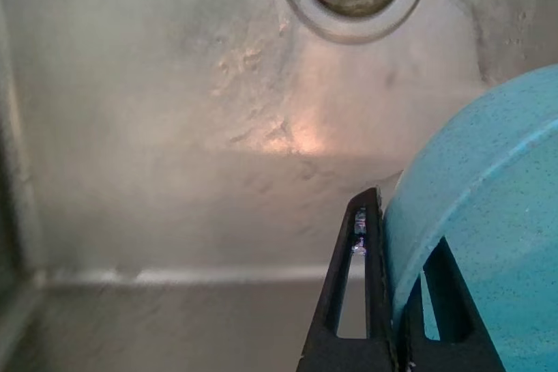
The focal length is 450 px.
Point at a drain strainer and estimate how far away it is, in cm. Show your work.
Position in the image: (352, 6)
Edges: (293, 8), (413, 8)
Span in pixels = 413 - 293 = 120 px
Physical span: about 9.9 cm
Depth = focal length * physical span / span in pixels = 450 * 9.9 / 120 = 37.1 cm
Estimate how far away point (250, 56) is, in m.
0.34
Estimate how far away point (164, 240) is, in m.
0.38
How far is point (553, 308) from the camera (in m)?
0.18
